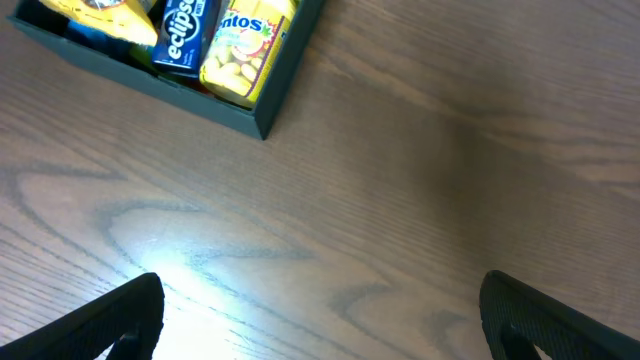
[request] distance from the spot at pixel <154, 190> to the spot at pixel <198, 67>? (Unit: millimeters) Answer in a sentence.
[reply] A string stretched from the spot at pixel <154, 190> to the spot at pixel <198, 67> would measure 123 mm.
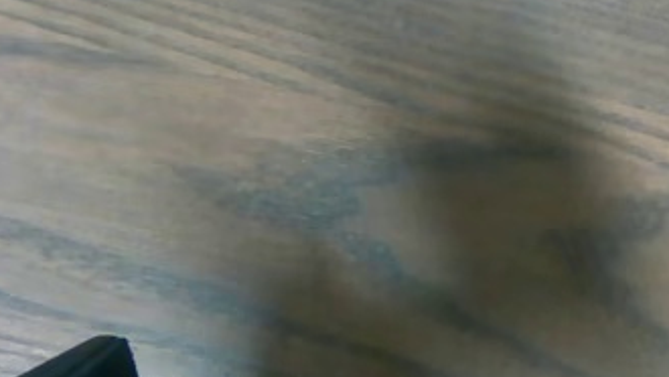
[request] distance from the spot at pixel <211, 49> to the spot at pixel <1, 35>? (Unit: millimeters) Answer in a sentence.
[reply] A string stretched from the spot at pixel <211, 49> to the spot at pixel <1, 35> would measure 72 mm.
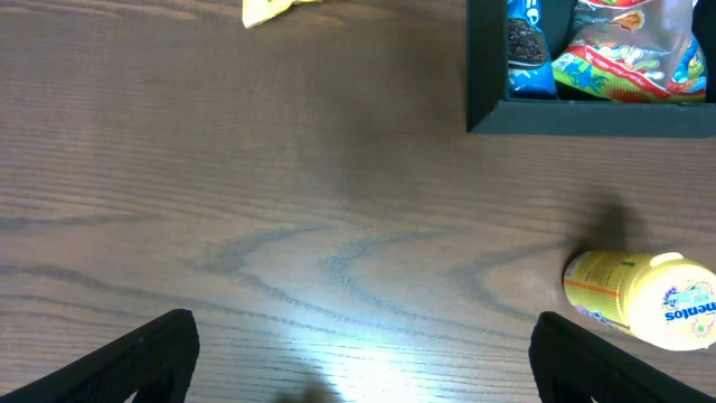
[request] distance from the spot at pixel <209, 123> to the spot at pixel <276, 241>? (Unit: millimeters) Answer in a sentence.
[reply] A string stretched from the spot at pixel <209, 123> to the spot at pixel <276, 241> would measure 120 mm.
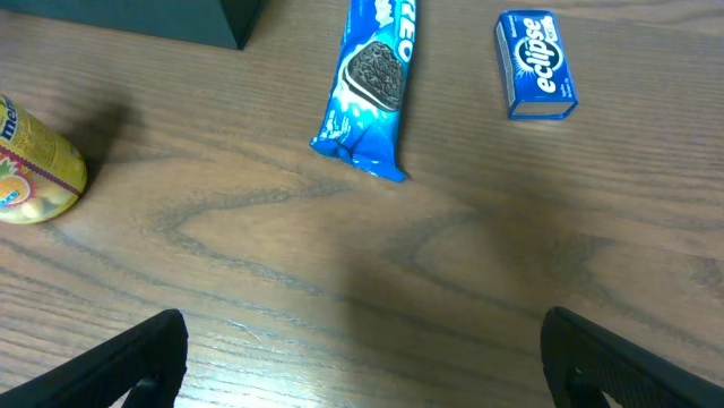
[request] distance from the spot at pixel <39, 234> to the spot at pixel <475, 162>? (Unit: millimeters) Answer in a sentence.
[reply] A string stretched from the spot at pixel <39, 234> to the spot at pixel <475, 162> would measure 268 mm.
